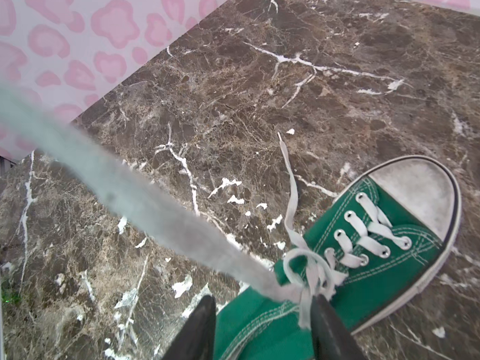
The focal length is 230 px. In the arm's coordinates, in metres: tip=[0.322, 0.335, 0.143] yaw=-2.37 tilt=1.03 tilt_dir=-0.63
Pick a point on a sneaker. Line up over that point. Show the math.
Sneaker: at (371, 253)
Going straight down, the gripper lands at: (293, 316)
Offset right in the picture ≈ 0.065 m
Offset up in the picture ≈ 0.040 m
Picture right, in the arm's axes = (cos(yaw), sin(yaw)) = (cos(-2.37), sin(-2.37)) = (-0.717, -0.697)
Picture up, in the arm's axes = (-sin(yaw), cos(yaw)) = (0.697, -0.717)
Move = offset right × picture right + offset up × picture up = 0.065 × (-0.717, -0.697) + 0.040 × (0.697, -0.717) = (-0.019, -0.074) m
Goal = tip + move = (0.322, 0.335) + (-0.019, -0.074) = (0.303, 0.261) m
Length of the move = √((-0.019)² + (-0.074)²) = 0.076 m
Lined up already (within 0.02 m)? 0.076 ≥ 0.02, so no
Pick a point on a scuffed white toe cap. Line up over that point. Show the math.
Scuffed white toe cap: at (420, 183)
Going straight down, the gripper lands at: (293, 316)
Offset right in the picture ≈ 0.112 m
Offset up in the picture ≈ 0.088 m
Picture right, in the arm's axes = (cos(yaw), sin(yaw)) = (cos(-2.37), sin(-2.37)) = (-0.717, -0.697)
Picture up, in the arm's axes = (-sin(yaw), cos(yaw)) = (0.697, -0.717)
Move = offset right × picture right + offset up × picture up = 0.112 × (-0.717, -0.697) + 0.088 × (0.697, -0.717) = (-0.019, -0.141) m
Goal = tip + move = (0.322, 0.335) + (-0.019, -0.141) = (0.303, 0.194) m
Length of the move = √((-0.019)² + (-0.141)²) = 0.142 m
Lined up already (within 0.02 m)? 0.142 ≥ 0.02, so no
